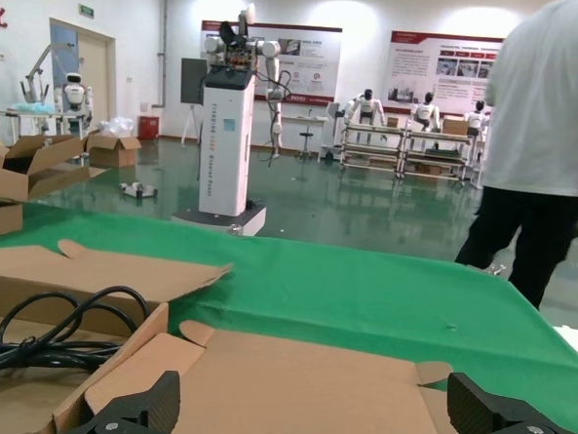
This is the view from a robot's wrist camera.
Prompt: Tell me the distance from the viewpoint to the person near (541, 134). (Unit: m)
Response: 1.42

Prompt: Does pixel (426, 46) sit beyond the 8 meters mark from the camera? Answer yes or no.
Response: no

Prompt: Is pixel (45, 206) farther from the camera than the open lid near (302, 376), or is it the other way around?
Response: pixel (45, 206)

